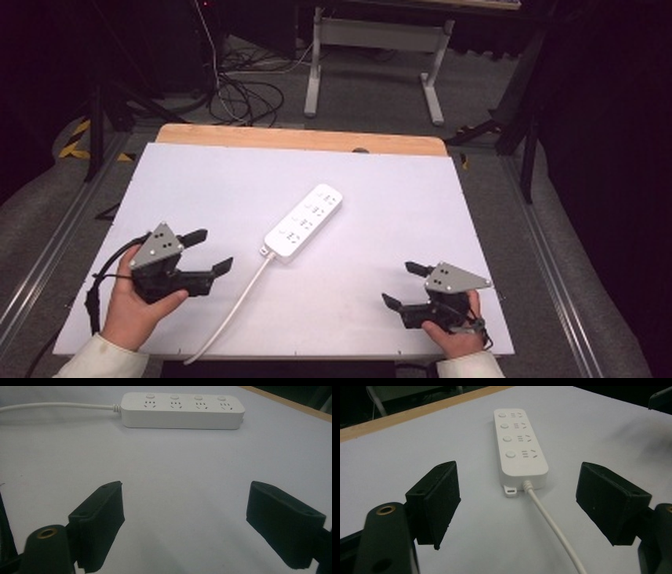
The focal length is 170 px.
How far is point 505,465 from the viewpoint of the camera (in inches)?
9.68

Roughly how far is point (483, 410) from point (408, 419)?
0.188m

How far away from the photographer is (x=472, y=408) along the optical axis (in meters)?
0.436

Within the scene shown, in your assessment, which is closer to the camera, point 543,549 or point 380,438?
point 543,549

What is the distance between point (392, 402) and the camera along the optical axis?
1722 mm

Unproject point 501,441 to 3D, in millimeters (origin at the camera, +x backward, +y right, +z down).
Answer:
(-287, -7, -66)

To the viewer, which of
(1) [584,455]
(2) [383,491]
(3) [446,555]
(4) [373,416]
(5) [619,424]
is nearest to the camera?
(3) [446,555]

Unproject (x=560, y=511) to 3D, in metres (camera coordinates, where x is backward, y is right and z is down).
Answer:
(-0.231, 0.074, 0.042)

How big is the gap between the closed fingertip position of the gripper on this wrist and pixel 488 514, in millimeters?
130

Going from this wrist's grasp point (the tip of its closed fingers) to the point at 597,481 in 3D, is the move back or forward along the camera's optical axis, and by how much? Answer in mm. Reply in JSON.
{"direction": "back", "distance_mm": 20}

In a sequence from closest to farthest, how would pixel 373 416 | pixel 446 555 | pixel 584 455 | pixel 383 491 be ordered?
1. pixel 446 555
2. pixel 383 491
3. pixel 584 455
4. pixel 373 416

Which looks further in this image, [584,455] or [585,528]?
[584,455]

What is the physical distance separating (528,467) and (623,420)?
326 mm

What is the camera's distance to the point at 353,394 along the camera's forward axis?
1544 mm

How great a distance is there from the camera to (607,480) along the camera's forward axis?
0.082m

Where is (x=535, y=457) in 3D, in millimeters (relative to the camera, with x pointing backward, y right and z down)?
(-261, 45, -36)

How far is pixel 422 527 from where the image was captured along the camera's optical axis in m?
0.075

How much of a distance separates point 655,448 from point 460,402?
1.592 ft

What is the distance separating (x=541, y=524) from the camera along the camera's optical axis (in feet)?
0.709

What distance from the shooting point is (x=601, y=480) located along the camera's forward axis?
0.279 ft

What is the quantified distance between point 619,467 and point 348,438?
0.513m

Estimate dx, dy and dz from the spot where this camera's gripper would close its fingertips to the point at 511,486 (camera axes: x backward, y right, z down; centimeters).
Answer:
(-13.4, 0.2, 1.4)

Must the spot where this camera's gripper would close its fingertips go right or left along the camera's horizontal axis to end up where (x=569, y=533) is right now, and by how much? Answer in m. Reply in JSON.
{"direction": "right", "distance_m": 0.074}

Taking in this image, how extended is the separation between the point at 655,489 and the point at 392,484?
400mm

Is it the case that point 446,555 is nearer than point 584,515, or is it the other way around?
point 446,555

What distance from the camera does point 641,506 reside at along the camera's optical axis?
0.072 m

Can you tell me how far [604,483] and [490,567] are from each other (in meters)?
0.148
